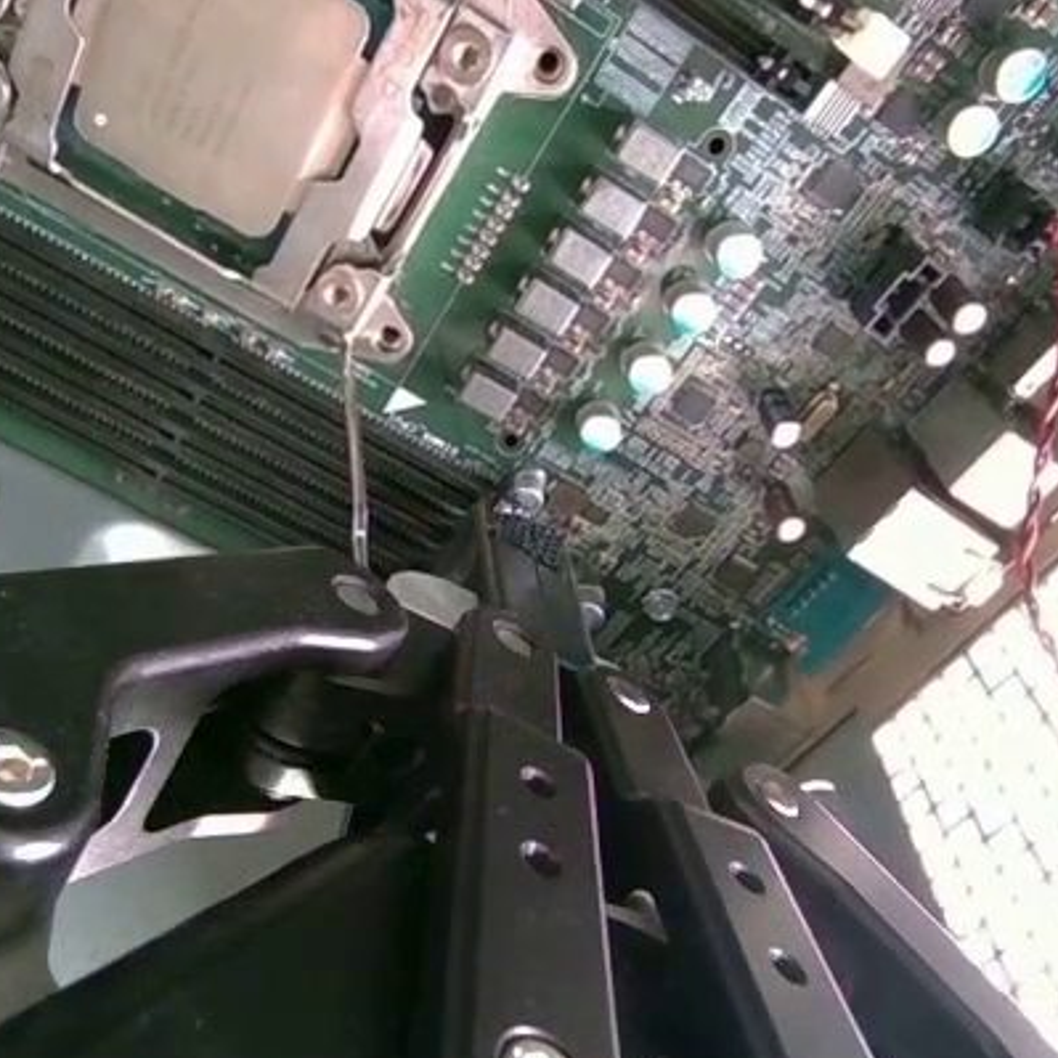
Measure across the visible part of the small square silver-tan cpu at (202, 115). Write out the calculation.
Actual size ≈ 4.6 cm
Opposite edges: (75, 115), (346, 115)
Size in pixels = 346 − 75 = 271 px
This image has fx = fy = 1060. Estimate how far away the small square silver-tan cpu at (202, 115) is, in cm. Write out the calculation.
Distance = focal length × actual size ÷ size in pixels = 1060 × 4.6 ÷ 271 = 18.0 cm
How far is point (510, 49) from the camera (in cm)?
17.3
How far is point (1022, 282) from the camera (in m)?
0.19
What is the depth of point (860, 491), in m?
0.20
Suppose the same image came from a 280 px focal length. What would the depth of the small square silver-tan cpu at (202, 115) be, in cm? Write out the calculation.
Distance = focal length × actual size ÷ size in pixels = 280 × 4.6 ÷ 271 = 4.8 cm
